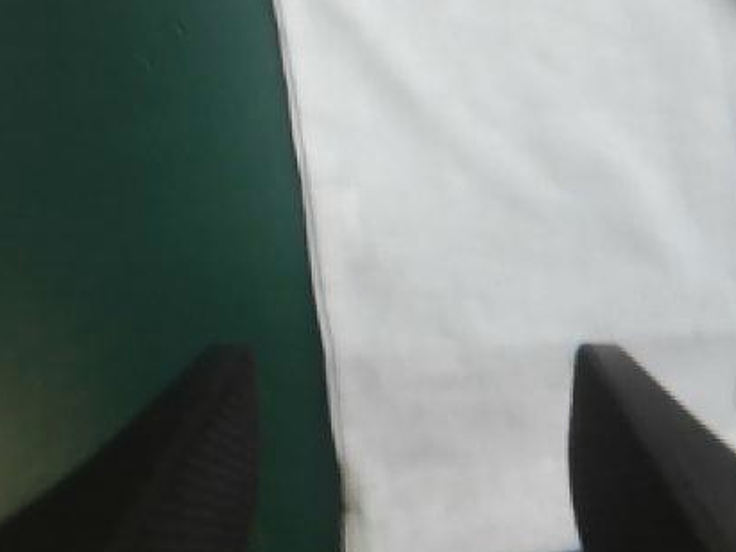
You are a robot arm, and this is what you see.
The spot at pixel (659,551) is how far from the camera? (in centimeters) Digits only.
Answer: 8.6
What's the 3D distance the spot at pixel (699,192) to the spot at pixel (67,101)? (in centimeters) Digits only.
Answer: 17.5
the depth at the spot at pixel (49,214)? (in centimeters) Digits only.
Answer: 23.7
